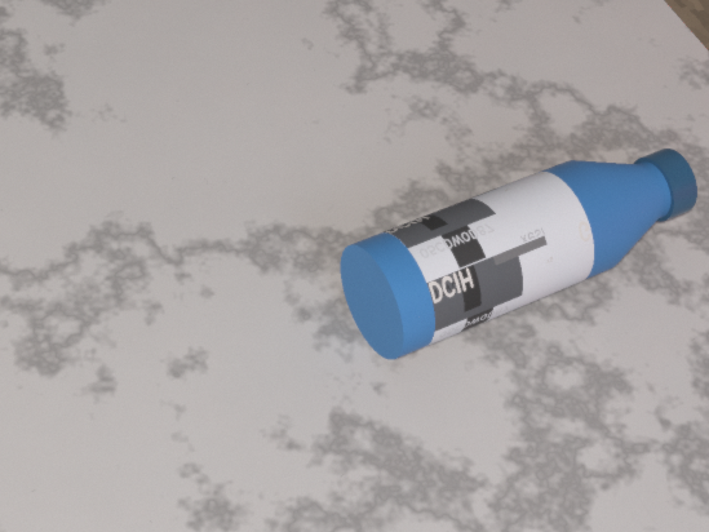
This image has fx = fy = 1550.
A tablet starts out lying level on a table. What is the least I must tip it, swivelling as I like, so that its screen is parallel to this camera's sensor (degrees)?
Around 39 degrees.

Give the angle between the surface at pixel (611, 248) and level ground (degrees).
Around 74 degrees.

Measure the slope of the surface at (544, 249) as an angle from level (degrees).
Around 46 degrees.

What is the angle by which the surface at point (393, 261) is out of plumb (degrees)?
Around 87 degrees.

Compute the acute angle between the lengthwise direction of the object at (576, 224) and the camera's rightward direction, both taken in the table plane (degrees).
Around 30 degrees.

